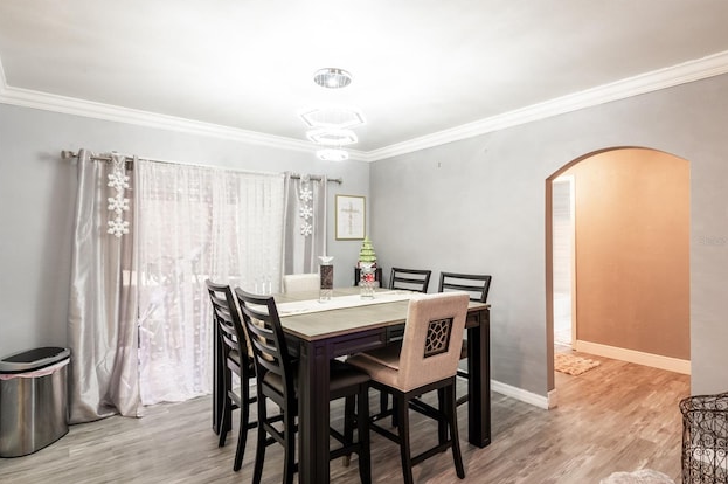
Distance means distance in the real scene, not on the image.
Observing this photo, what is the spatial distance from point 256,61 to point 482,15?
136 cm

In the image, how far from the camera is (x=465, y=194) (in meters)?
3.93

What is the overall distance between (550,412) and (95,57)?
411 cm

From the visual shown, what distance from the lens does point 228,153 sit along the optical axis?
397 cm

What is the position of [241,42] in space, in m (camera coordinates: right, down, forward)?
(-0.69, -1.13, 2.23)

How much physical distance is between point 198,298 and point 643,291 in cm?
466

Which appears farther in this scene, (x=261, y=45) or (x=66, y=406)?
(x=66, y=406)

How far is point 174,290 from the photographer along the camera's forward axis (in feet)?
11.7

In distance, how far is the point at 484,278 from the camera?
3.09 metres

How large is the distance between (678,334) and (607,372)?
0.82 metres

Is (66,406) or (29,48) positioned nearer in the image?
(29,48)

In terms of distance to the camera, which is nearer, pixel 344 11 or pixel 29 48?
pixel 344 11

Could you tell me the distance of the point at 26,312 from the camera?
301 centimetres

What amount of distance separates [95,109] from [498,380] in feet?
13.8

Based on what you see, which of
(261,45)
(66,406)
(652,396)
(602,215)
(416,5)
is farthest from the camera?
(602,215)

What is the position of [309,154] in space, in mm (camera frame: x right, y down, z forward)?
(-634, -1008, 4557)

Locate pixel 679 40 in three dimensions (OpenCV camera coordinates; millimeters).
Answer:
(1796, -1147, 2223)

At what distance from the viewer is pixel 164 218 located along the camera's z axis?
3517 millimetres

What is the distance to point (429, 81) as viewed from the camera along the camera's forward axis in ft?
9.08

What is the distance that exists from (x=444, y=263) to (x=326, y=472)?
8.63 ft

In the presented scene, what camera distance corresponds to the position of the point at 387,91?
9.74ft

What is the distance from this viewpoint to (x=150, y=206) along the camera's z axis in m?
3.45

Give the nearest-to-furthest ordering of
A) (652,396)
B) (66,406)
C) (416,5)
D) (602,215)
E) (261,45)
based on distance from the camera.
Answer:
(416,5), (261,45), (66,406), (652,396), (602,215)
